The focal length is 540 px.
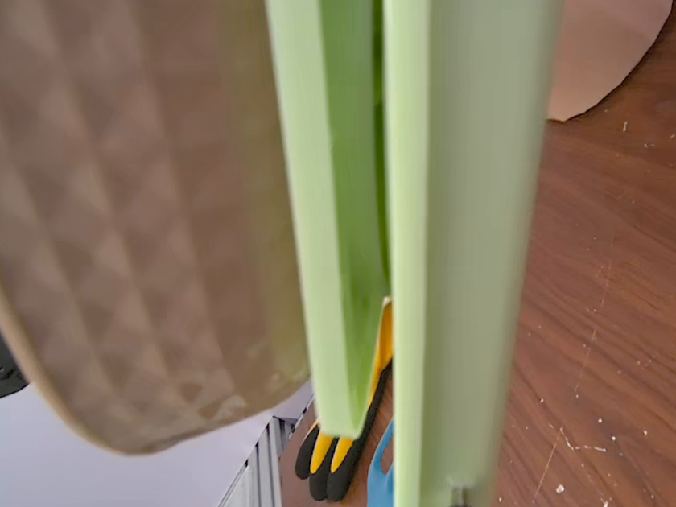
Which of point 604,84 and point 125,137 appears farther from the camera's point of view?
point 604,84

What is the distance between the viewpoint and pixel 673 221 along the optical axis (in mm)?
287

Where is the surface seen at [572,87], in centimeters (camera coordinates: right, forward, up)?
(18.6, 40.5, 12.2)

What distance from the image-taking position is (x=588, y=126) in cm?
40.6

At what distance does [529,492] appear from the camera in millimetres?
297

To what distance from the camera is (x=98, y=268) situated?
0.09 metres

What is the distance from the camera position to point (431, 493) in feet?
0.28

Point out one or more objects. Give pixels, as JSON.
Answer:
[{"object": "electronic scale", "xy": [475, 222]}]

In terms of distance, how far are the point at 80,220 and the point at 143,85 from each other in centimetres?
2.2

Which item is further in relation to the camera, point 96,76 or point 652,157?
point 652,157

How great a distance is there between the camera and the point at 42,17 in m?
0.07

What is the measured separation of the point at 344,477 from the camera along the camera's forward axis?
49.9 centimetres

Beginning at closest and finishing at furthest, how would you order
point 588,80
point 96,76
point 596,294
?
point 96,76 < point 596,294 < point 588,80

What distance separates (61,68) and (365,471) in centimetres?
45.8

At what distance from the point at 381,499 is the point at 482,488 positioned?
13.37 inches

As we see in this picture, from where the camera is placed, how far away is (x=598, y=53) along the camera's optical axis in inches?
14.96

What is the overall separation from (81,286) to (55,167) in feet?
0.06

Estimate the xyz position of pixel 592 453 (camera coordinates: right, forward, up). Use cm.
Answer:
(13.9, 26.8, -10.2)
